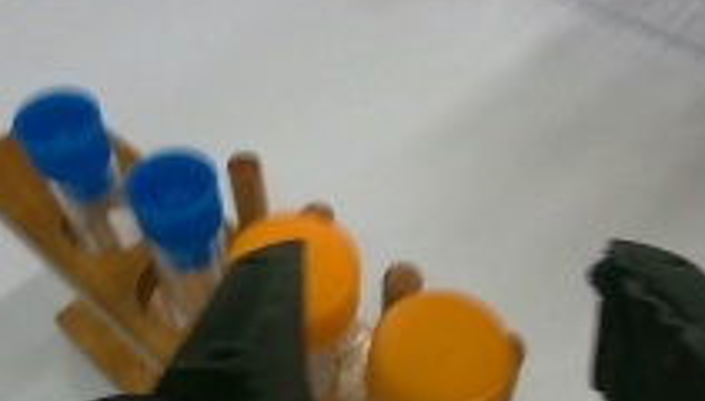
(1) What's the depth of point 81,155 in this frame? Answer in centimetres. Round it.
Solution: Maybe 14 centimetres.
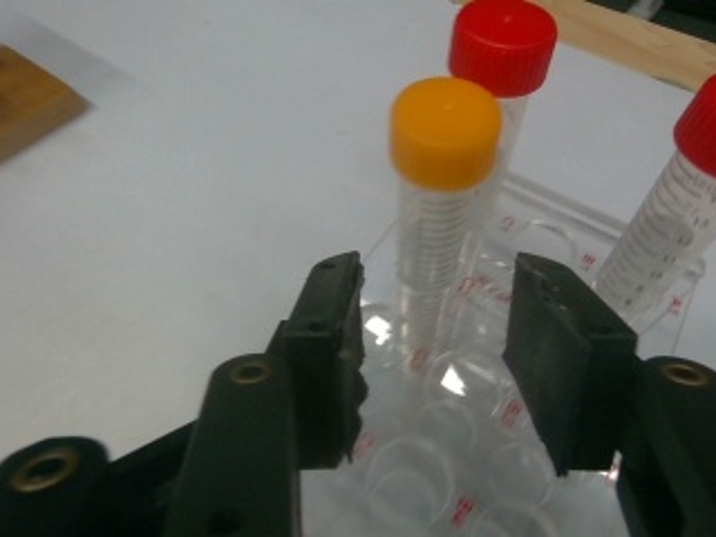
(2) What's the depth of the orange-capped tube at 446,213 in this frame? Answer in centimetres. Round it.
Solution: Maybe 10 centimetres.
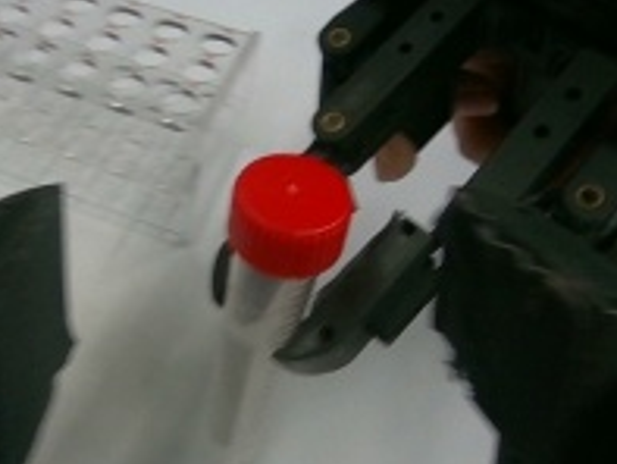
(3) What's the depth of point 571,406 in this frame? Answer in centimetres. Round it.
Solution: Maybe 8 centimetres.
